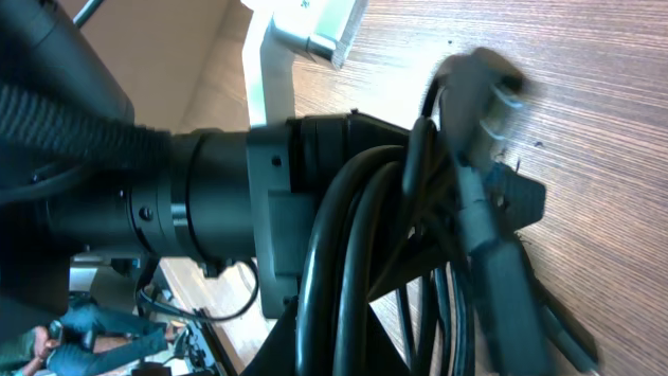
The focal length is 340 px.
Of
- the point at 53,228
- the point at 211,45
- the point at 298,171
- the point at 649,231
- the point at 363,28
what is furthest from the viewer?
the point at 211,45

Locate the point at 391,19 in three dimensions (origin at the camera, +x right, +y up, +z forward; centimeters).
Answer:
(7.5, 22.0, 44.6)

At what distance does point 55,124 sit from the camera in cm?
10.4

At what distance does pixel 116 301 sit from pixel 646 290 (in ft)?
9.044

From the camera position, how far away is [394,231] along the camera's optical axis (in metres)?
0.102

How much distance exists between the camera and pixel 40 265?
142mm

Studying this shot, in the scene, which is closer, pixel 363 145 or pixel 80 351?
pixel 363 145

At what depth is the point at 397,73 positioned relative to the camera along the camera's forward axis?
0.422 metres

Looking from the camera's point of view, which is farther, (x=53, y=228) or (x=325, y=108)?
(x=325, y=108)

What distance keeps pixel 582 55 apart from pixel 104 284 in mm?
2769

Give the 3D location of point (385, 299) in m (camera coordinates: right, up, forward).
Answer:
(0.057, -0.121, 0.374)

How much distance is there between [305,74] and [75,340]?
92.71 inches

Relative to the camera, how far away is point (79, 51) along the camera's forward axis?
110 mm

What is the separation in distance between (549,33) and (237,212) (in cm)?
33.5

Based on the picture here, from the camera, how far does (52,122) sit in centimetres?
10.3

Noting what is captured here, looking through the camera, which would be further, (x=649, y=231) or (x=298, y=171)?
(x=649, y=231)

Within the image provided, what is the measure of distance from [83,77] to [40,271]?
0.284 feet

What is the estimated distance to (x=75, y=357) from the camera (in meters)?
1.860

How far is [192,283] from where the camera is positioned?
0.654m

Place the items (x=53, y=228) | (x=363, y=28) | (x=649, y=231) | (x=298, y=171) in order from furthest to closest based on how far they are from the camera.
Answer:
(x=363, y=28)
(x=649, y=231)
(x=53, y=228)
(x=298, y=171)

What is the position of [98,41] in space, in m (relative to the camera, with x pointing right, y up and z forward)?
(-0.465, 0.290, 0.670)

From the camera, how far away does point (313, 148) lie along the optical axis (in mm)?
114

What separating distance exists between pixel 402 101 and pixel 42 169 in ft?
1.175
